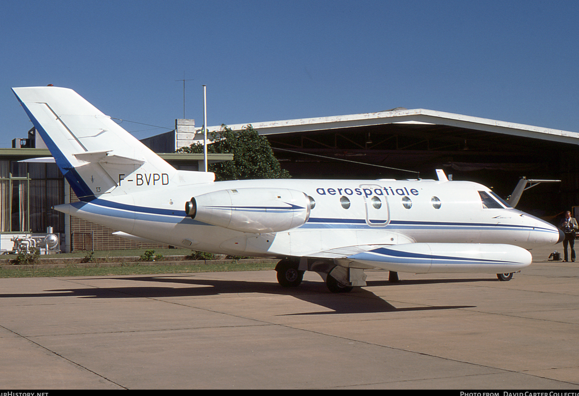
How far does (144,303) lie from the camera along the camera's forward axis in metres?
12.1

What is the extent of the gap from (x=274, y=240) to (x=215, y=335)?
508 cm

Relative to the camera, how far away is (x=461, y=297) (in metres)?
13.1

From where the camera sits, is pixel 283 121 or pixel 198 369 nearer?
pixel 198 369

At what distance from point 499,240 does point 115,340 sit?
36.7 feet

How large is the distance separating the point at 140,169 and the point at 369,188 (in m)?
5.58

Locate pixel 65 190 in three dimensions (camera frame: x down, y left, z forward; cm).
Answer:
(-37, 1088, 2920)

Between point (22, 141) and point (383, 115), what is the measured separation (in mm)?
22133

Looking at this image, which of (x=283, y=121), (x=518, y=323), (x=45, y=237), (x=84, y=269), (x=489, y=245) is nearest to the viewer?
(x=518, y=323)

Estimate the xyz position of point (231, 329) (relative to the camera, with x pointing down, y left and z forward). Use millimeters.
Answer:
(1984, 866, 9040)

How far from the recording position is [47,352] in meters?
7.26

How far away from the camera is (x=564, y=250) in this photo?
23.3m

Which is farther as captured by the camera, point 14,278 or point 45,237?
point 45,237

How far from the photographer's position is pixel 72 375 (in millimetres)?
6084

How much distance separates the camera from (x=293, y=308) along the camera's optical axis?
451 inches

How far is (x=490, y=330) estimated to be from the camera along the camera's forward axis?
8948 millimetres

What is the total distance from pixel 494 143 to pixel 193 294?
38.2m

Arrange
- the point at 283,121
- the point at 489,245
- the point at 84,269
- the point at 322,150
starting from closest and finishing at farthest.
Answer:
1. the point at 489,245
2. the point at 84,269
3. the point at 283,121
4. the point at 322,150

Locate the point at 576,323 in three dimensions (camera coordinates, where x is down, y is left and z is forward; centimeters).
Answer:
(198, -454, 947)

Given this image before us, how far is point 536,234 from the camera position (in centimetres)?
1604

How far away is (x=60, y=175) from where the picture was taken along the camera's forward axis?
1154 inches

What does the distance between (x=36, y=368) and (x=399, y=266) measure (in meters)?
6.60
